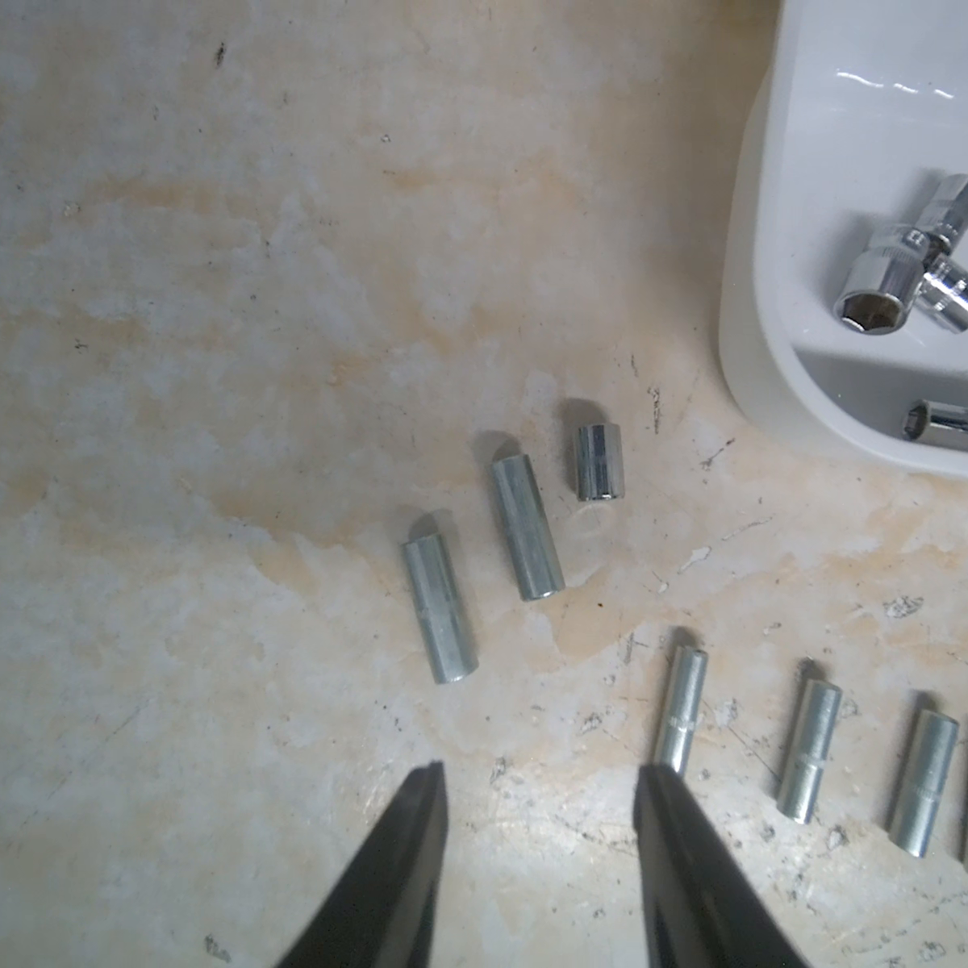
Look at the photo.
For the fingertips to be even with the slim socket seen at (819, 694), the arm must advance 3in.
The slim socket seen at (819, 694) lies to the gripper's right.
